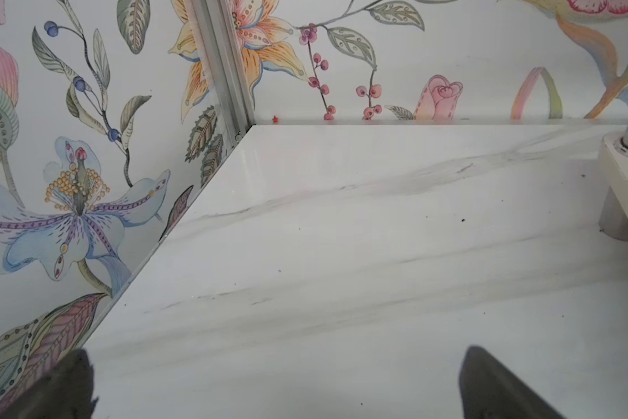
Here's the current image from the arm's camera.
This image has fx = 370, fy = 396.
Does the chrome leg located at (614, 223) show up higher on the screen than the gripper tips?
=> Yes.
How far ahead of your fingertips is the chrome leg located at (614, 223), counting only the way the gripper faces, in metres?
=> Around 0.153m forward.
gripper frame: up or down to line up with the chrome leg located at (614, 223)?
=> Move down.
